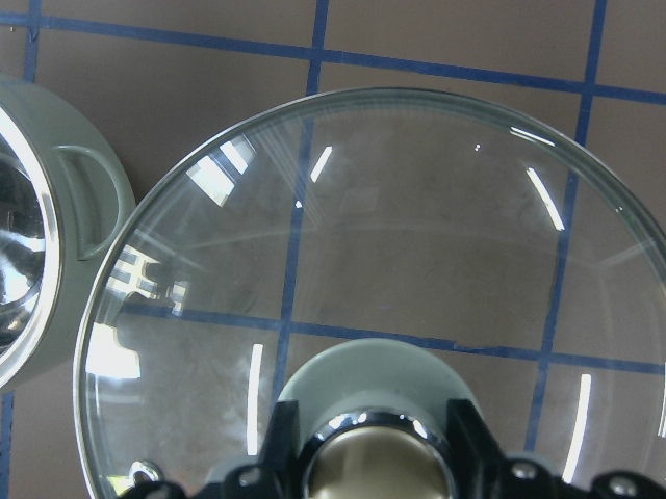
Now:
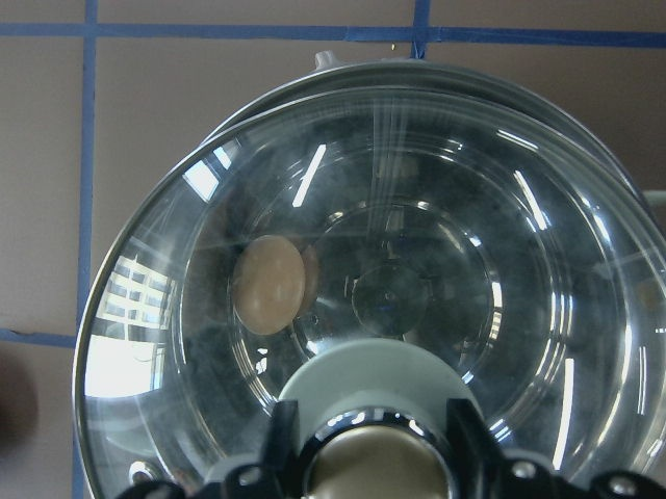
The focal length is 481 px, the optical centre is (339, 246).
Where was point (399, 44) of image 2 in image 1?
[15, 27]
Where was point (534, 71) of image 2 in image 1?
[119, 58]
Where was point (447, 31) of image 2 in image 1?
[54, 21]
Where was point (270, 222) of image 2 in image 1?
out of view
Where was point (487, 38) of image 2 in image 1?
[84, 29]
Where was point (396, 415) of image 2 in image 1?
moved
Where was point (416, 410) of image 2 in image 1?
moved
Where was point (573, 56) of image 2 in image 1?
[148, 49]
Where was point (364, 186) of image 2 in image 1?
out of view
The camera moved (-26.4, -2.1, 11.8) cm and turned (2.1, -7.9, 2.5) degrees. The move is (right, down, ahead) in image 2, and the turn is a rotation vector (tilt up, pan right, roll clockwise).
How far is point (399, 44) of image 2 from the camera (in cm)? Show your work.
In image 1: (15, 27)
Lens distortion: small
Corrected for the turn = (15, 27) rotated by (-2.1, 7.9, -2.5) degrees = (100, 75)
Disparity in x = 100 - 399 = -299 px
Pixels from centre = 100 - 339 = -239 px
Depth = (focal length × move right - pixels from centre × move ahead) / disparity = (481 × (-26.4) - (-239) × 11.8) / (-299) = (-12698.4 - (-2820.2)) / (-299) = -9878.2 / (-299) = 33.0 cm
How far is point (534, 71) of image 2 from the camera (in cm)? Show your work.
In image 1: (119, 58)
Lens distortion: small
Corrected for the turn = (119, 58) rotated by (-2.1, 7.9, -2.5) degrees = (190, 95)
Disparity in x = 190 - 534 = -344 px
Pixels from centre = 190 - 339 = -149 px
Depth = (focal length × move right - pixels from centre × move ahead) / disparity = (481 × (-26.4) - (-149) × 11.8) / (-344) = (-12698.4 - (-1758.2)) / (-344) = -10940.2 / (-344) = 31.8 cm
